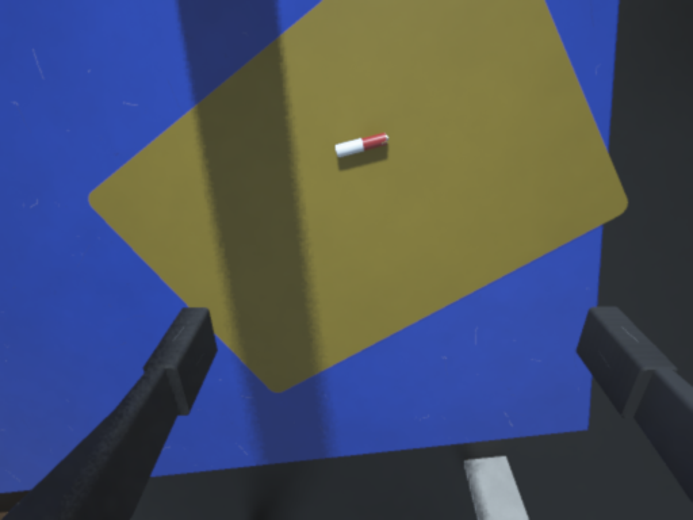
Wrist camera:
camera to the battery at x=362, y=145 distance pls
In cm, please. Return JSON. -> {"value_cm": 34.9}
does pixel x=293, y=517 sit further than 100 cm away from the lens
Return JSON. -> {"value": true}
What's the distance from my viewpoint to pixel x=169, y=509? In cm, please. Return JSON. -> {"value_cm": 199.7}
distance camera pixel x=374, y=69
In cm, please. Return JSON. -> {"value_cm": 33.3}
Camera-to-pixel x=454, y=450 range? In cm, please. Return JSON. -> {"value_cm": 175.1}
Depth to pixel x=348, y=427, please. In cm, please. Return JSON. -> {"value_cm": 50.9}
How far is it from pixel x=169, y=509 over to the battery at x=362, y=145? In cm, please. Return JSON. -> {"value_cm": 228.1}
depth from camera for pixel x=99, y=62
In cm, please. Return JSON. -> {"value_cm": 33.9}
